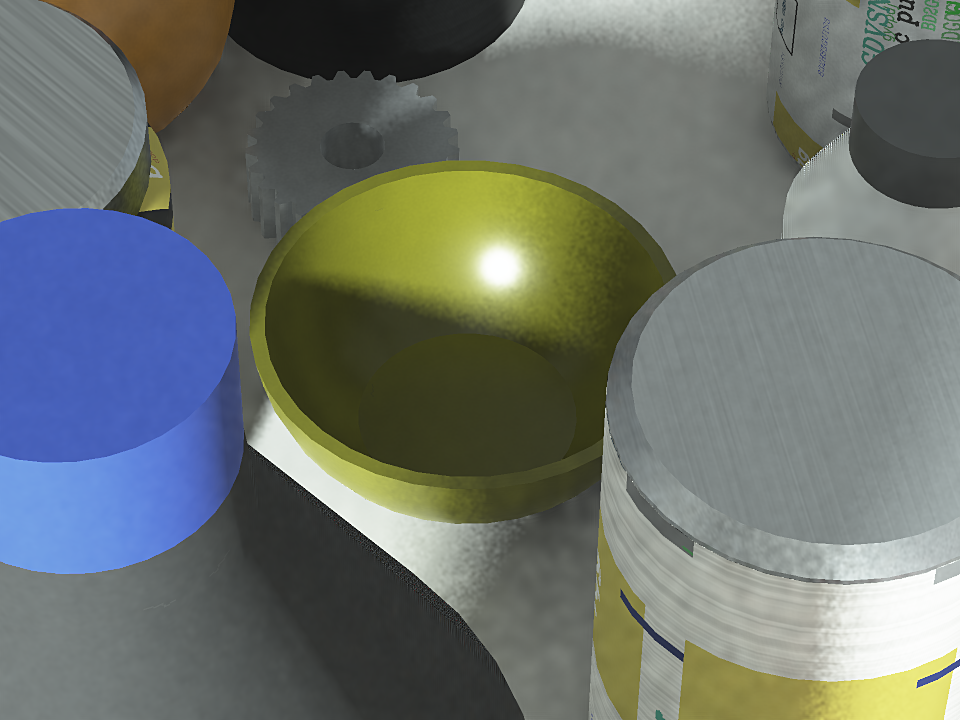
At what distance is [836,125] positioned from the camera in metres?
0.723

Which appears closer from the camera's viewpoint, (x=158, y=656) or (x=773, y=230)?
(x=158, y=656)

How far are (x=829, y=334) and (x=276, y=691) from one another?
0.261m

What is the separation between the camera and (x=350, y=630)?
335 millimetres

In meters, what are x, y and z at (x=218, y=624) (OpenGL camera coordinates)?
(-0.024, -0.025, -0.318)

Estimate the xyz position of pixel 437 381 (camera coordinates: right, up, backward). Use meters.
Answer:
(-0.009, -0.004, -0.703)

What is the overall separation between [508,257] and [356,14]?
7.4 centimetres

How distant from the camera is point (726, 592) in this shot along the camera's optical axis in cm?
55.3

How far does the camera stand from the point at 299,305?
0.692 meters

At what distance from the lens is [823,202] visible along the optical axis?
0.627m

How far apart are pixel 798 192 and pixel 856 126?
27mm

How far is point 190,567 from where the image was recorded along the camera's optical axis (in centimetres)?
31.2

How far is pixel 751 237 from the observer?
2.412 ft

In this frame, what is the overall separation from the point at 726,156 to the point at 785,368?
0.623ft

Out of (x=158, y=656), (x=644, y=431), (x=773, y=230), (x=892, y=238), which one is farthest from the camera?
(x=773, y=230)

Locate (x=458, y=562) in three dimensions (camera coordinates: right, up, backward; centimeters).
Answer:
(-0.4, -4.0, -67.8)

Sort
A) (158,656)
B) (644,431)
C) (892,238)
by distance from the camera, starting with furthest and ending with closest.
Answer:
(892,238)
(644,431)
(158,656)

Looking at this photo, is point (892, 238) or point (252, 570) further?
point (892, 238)

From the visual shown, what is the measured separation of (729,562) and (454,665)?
0.194 m

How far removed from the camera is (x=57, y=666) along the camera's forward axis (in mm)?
315

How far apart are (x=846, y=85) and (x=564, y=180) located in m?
0.064

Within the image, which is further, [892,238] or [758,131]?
[758,131]

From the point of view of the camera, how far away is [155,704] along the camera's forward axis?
317mm
